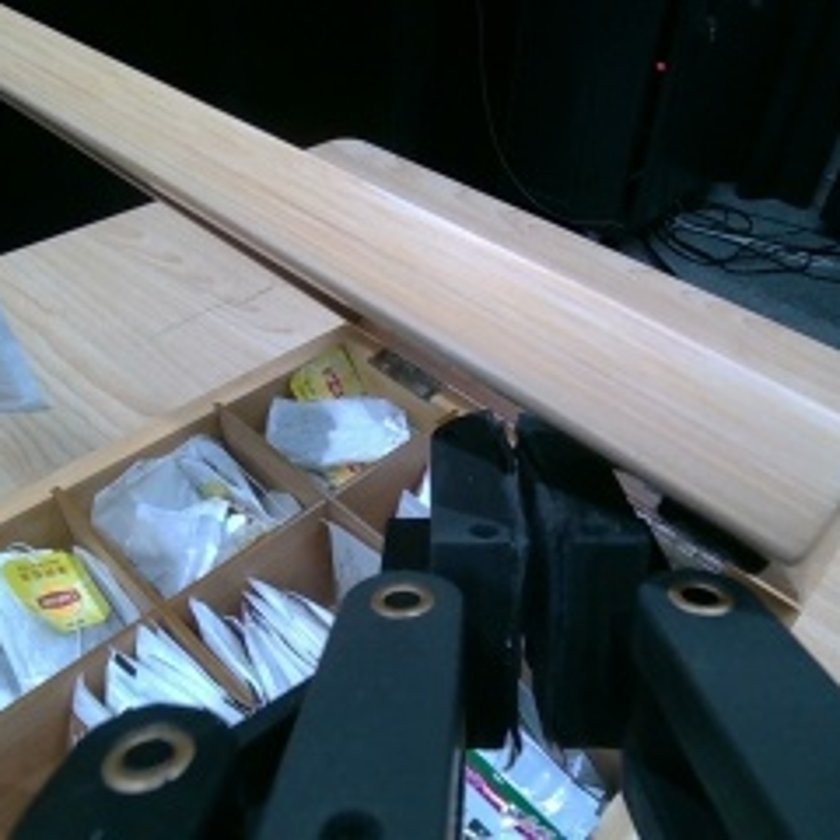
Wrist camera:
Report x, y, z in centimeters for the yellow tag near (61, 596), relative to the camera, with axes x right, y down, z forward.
-12.8, 5.9, 25.4
